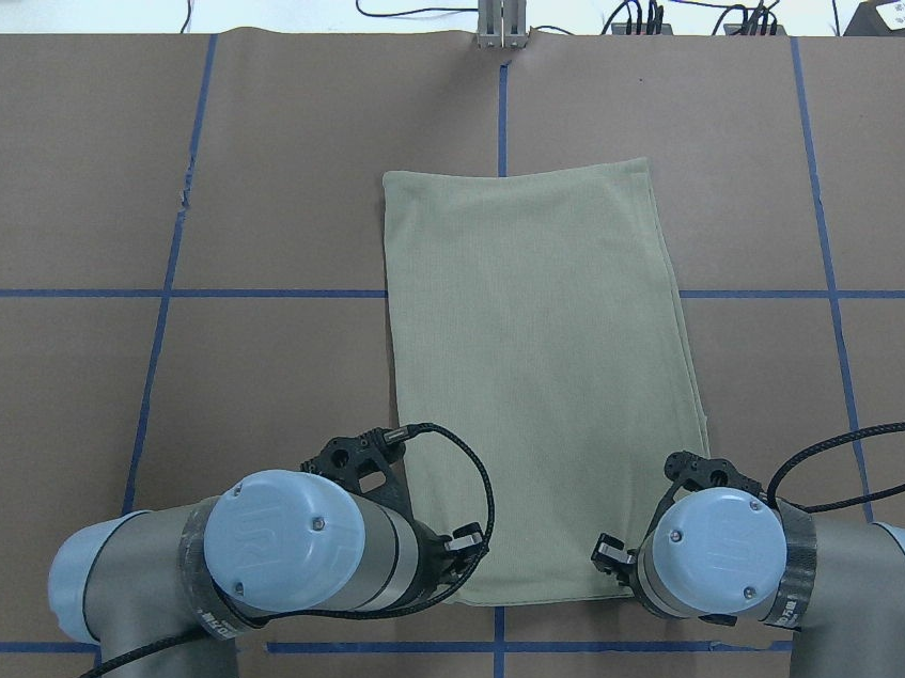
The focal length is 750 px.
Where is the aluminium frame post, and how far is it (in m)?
(501, 24), 0.991 m
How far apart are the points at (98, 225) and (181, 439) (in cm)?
31.6
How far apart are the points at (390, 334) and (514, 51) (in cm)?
45.0
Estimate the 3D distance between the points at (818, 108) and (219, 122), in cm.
79.4
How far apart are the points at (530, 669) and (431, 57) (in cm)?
79.8
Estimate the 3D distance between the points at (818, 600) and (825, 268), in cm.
55.5
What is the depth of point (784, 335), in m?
0.887
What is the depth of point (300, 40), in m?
1.034
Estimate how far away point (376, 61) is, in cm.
102.6
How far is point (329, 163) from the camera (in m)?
0.969
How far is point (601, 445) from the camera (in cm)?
82.7
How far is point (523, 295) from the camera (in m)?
0.889
